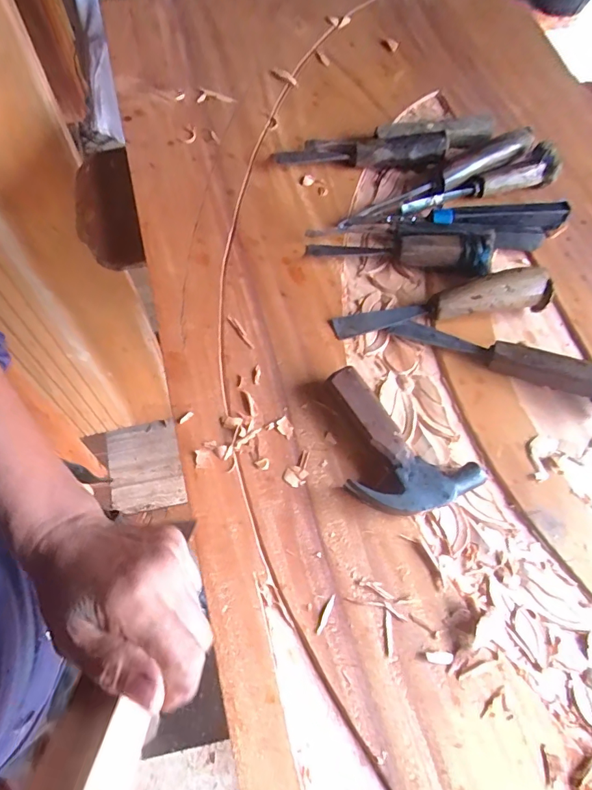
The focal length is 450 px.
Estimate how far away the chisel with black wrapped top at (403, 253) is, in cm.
46.2
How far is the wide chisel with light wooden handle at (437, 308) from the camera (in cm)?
43.8
